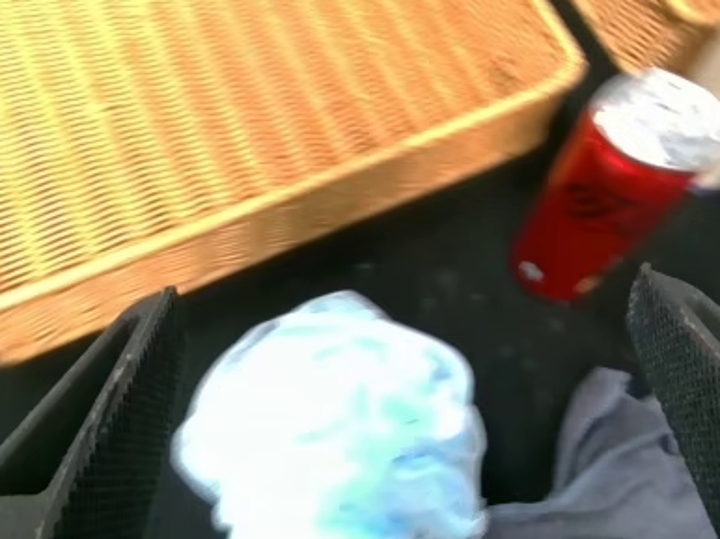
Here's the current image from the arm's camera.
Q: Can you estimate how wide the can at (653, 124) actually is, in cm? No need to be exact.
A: about 6 centimeters
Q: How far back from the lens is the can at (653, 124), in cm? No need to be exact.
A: about 25 centimeters
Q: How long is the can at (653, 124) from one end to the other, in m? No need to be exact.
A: about 0.14 meters
